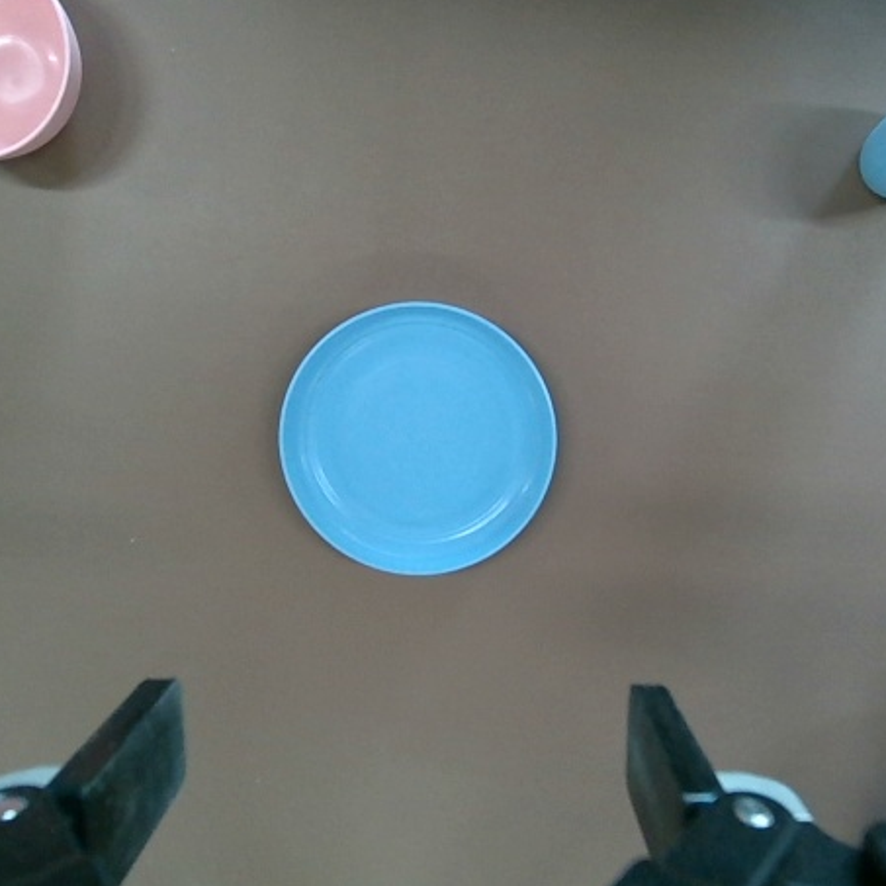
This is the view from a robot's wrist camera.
What's the spacing between the jaw tips and the blue plate at (x=415, y=423) (cm)? Answer: Estimated at 40.2 centimeters.
